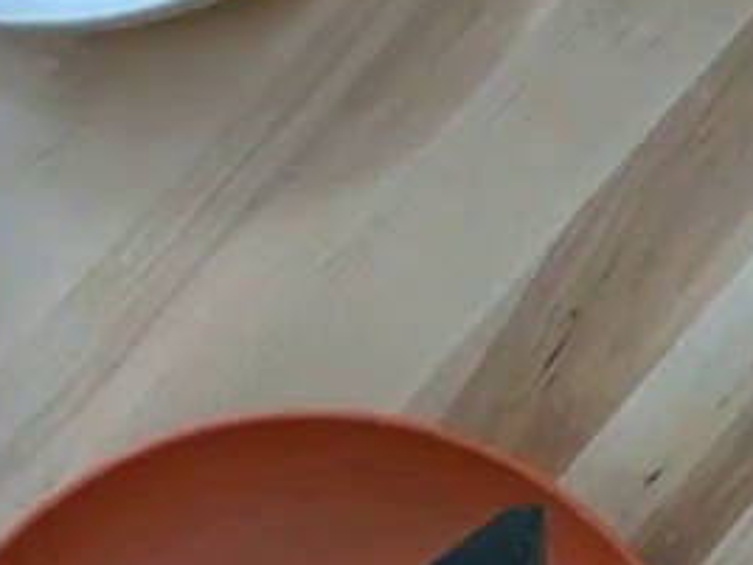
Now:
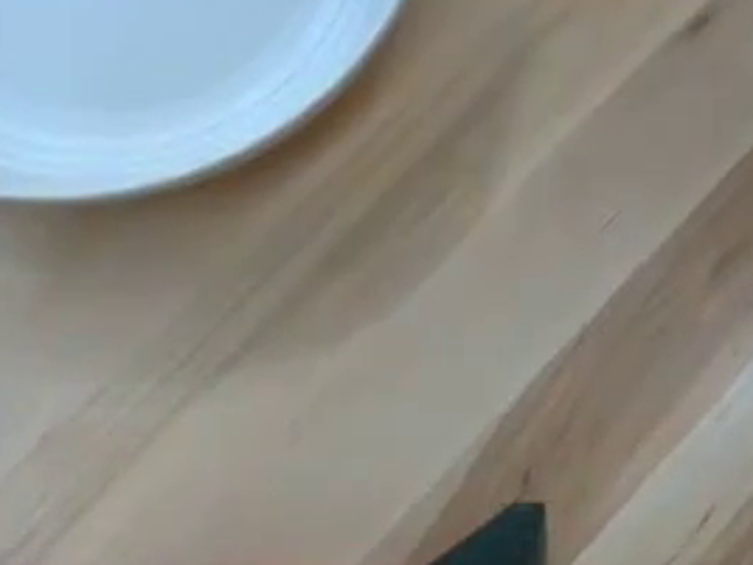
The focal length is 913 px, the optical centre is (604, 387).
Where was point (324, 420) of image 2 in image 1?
[362, 258]
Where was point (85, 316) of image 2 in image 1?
[107, 154]
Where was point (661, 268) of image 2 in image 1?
[713, 88]
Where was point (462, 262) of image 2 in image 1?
[499, 87]
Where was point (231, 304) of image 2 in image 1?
[258, 138]
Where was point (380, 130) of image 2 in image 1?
out of view
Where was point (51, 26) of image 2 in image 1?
out of view
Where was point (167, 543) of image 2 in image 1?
[210, 387]
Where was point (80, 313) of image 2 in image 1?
[101, 151]
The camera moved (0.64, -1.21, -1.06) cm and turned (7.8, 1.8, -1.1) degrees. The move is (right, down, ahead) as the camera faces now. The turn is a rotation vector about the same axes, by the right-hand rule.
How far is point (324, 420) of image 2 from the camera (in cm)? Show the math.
Match in image 1: (362, 258)
Lens distortion: small
With the camera's turn undone = (362, 258) rotated by (-7.8, -1.8, 1.1) degrees = (335, 378)
Shift in y = 378 - 420 = -42 px
Pixels from centre = 378 - 387 = -9 px
Depth = (focal length * move down - pixels from centre * move ahead) / shift = (913 * (-1.21) - (-9) * (-1.06)) / (-42) = (-1104.73 - 9.54) / (-42) = -1114.27 / (-42) = 26.5 cm
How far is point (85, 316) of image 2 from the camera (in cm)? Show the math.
Match in image 1: (107, 154)
Lens distortion: small
With the camera's turn undone = (107, 154) rotated by (-7.8, -1.8, 1.1) degrees = (86, 270)
Shift in y = 270 - 316 = -46 px
Pixels from centre = 270 - 387 = -117 px
Depth = (focal length * move down - pixels from centre * move ahead) / shift = (913 * (-1.21) - (-117) * (-1.06)) / (-46) = (-1104.73 - 124.02) / (-46) = -1228.75 / (-46) = 26.7 cm
